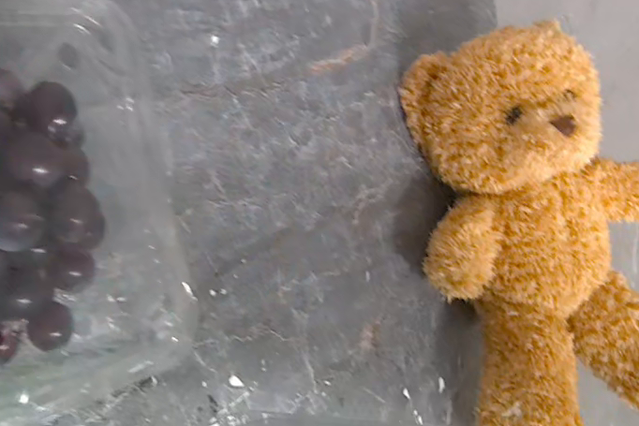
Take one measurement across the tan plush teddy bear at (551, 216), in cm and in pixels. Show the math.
Actual size ≈ 26.2 cm
Edges: (489, 34), (611, 388)
Size in pixels = sqrt((611 - 489)^2 + (388 - 34)^2) = 374 px
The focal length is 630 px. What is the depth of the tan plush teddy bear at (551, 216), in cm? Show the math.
Depth = focal length * actual size / size in pixels = 630 * 26.2 / 374 = 44.1 cm
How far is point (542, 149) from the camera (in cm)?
41.2
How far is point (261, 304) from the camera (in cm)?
35.2
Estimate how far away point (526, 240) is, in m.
0.449
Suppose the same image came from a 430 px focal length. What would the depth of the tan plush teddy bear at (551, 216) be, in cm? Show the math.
Depth = focal length * actual size / size in pixels = 430 * 26.2 / 374 = 30.1 cm
